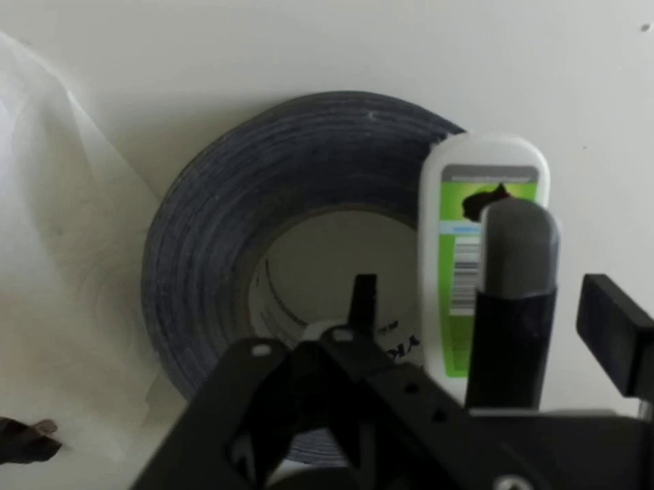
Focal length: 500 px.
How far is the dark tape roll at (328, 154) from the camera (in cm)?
18.0
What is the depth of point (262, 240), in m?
0.179
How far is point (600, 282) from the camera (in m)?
0.152
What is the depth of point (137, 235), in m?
0.215
